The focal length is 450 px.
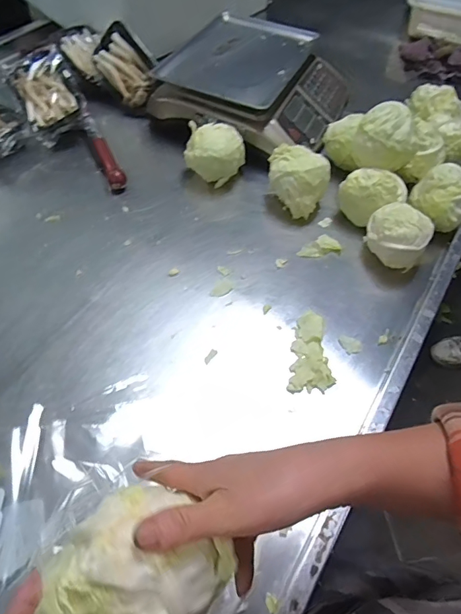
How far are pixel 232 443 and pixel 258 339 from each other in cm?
15.6

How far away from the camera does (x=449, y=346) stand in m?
1.518

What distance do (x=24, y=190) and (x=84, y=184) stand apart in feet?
0.342

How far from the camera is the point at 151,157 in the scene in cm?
89.3

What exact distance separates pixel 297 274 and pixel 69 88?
56.5cm

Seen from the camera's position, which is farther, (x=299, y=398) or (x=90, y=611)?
(x=299, y=398)

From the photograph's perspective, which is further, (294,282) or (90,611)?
(294,282)

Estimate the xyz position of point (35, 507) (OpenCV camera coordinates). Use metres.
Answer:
(-0.218, 0.225, 0.501)

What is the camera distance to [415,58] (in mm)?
1077

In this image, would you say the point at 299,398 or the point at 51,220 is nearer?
the point at 299,398

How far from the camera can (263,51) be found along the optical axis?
3.017 feet

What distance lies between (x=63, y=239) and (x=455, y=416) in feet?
2.094

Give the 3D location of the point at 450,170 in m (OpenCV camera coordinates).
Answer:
(0.363, -0.225, 0.736)

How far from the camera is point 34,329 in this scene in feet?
2.104

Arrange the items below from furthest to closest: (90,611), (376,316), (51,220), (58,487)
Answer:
(51,220), (376,316), (58,487), (90,611)

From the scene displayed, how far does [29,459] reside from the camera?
53.1 centimetres

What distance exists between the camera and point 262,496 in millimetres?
267

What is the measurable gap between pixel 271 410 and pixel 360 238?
1.149 ft

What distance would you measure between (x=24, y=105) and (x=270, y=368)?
26.86 inches

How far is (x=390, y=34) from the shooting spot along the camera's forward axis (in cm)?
121.1

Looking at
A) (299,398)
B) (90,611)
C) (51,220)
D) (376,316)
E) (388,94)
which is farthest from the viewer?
(388,94)

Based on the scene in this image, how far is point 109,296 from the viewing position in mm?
678

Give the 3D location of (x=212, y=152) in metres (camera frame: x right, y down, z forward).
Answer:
(-0.030, -0.265, 0.767)
